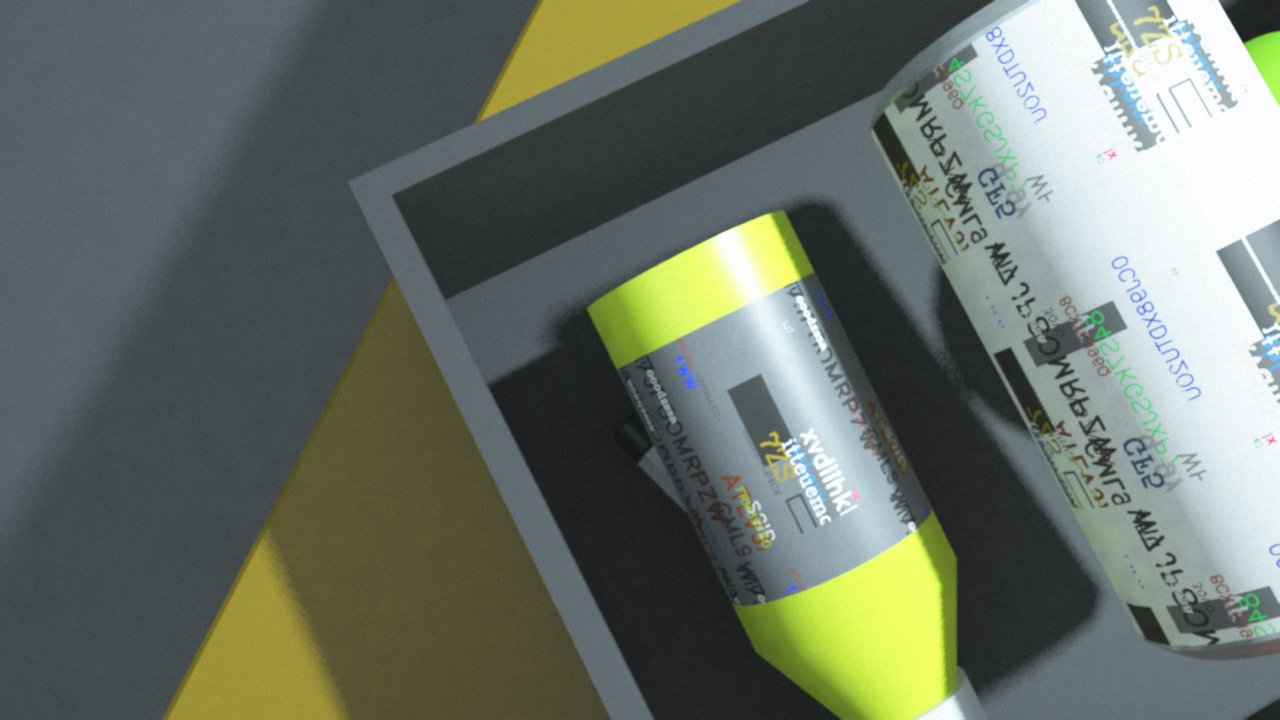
lens-to-surface at [335, 426] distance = 29.7 cm
range offset the surface at [381, 489] behind the bottle @ [792, 474] = 6.5 cm
the surface at [943, 445]/the surface at [379, 51] farther from lens = the surface at [379, 51]
distance from camera to the surface at [58, 612] = 96.1 cm
the surface at [422, 161] camera range = 23.5 cm
measured depth of the surface at [19, 437] = 99.8 cm
